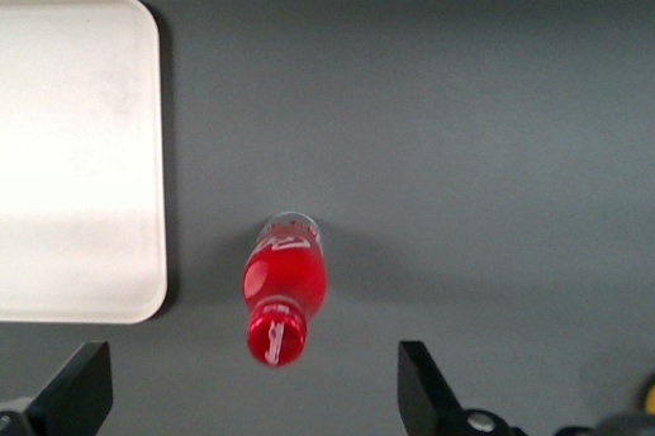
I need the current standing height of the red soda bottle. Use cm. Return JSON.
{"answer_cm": 18.1}

